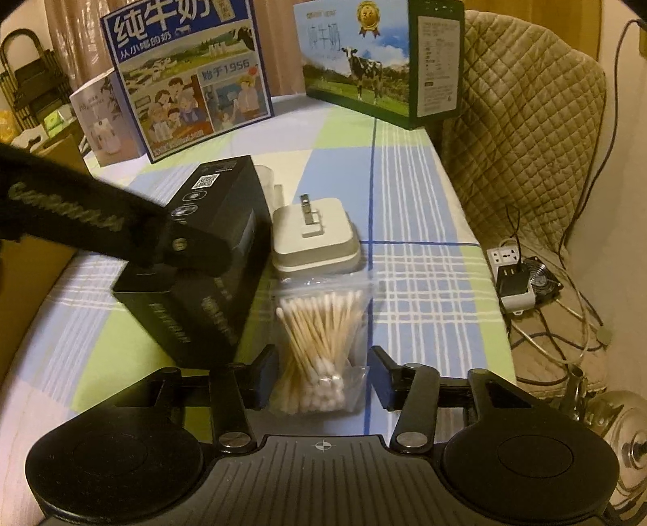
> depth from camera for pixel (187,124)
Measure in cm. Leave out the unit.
40.3
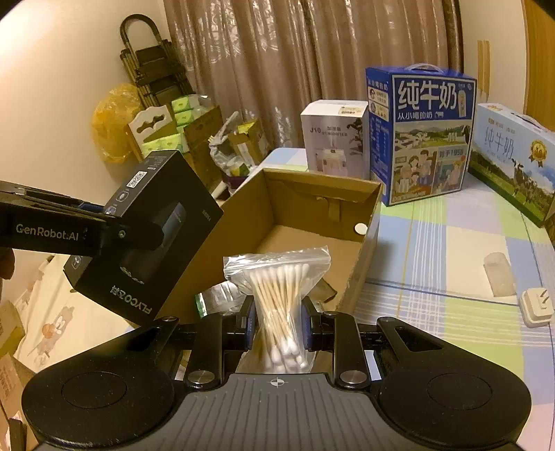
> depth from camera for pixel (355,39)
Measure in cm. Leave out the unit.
105.8
